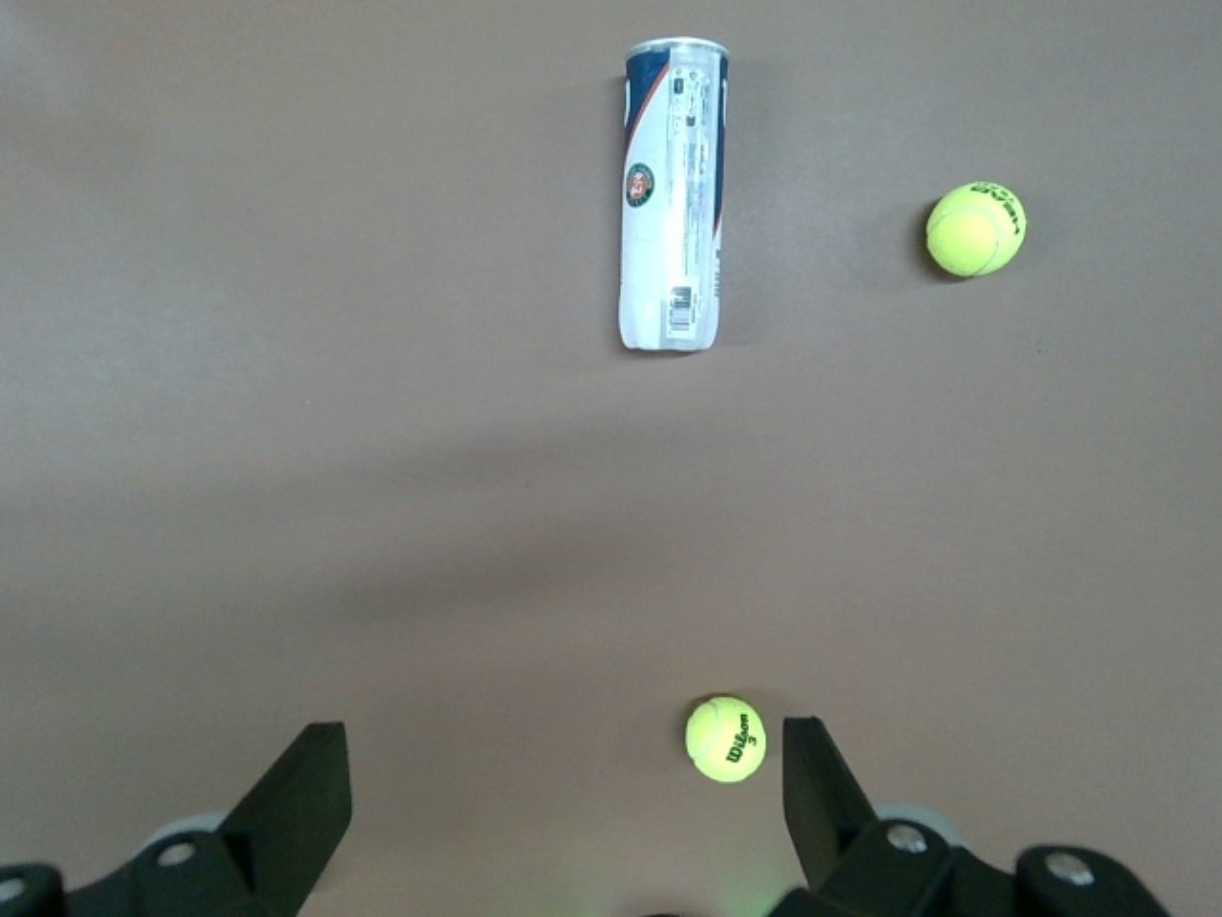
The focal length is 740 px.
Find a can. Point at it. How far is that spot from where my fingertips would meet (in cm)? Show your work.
Where the fingertips would meet: at (566, 730), depth ≈ 16.4 cm
Can: at (676, 85), depth ≈ 50.6 cm
Forward = object depth - fingertip depth = 50.6 - 16.4 = 34.2 cm
Right of the fingertips ≈ 5.3 cm
Down from the fingertips ≈ -31.9 cm
Total distance = sqrt(forward^2 + right^2 + down^2) = sqrt(34.2^2 + 5.3^2 + (-31.9)^2) = 47.1 cm
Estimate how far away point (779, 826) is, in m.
0.69
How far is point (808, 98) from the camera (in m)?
0.56
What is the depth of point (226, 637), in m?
0.67
